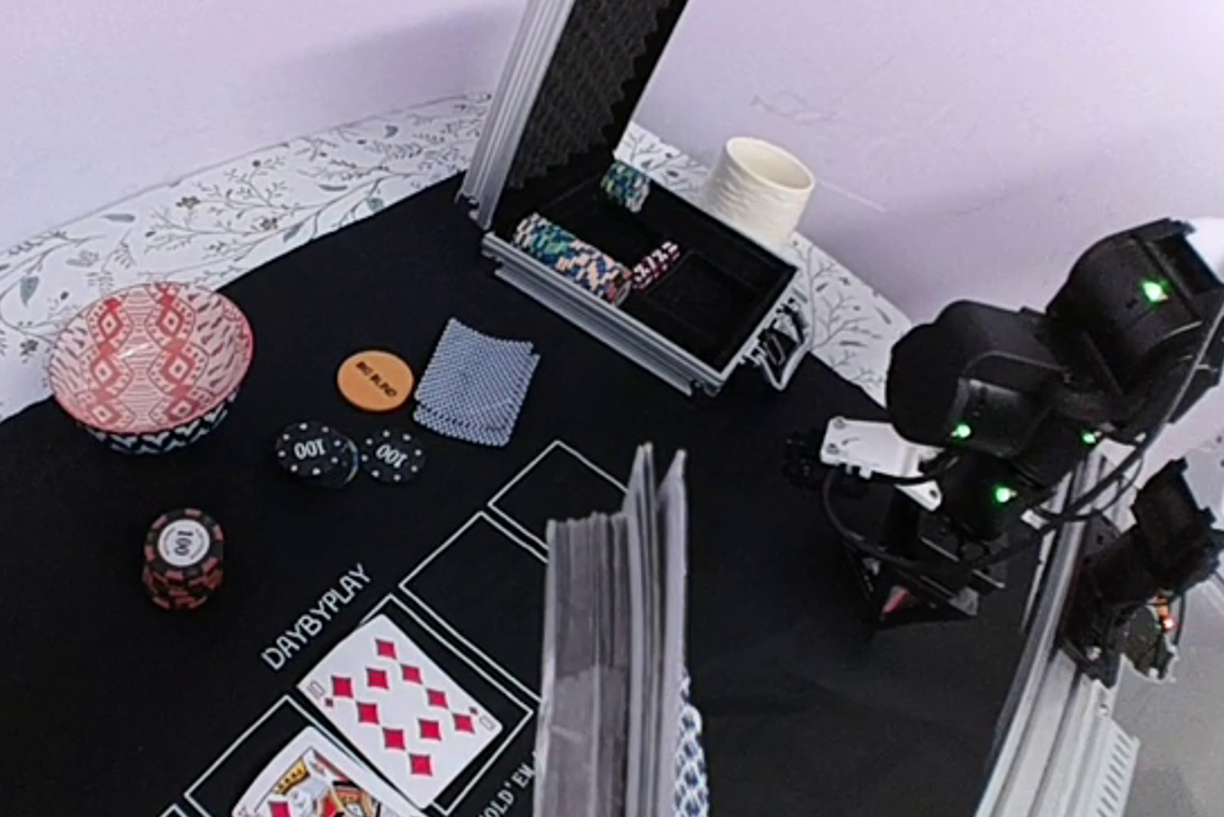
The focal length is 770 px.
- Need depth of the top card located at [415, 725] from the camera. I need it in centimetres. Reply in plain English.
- Looking through the camera, the top card located at [415, 725] is about 34.9 centimetres away.
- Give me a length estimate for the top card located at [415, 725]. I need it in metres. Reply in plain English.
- Taking its longest dimension, the top card located at [415, 725] measures about 0.085 metres.
